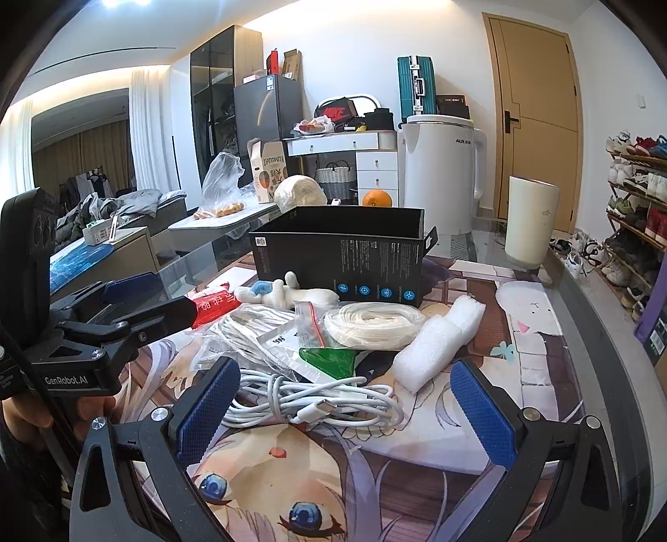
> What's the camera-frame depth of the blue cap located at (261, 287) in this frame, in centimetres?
25.1 centimetres
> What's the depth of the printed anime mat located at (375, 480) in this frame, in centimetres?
11.1 centimetres
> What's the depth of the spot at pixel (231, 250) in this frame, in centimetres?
43.5 centimetres
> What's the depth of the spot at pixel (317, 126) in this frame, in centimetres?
188.8 centimetres
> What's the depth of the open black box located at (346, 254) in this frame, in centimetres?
23.6 centimetres
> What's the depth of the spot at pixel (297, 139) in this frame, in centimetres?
196.0 centimetres
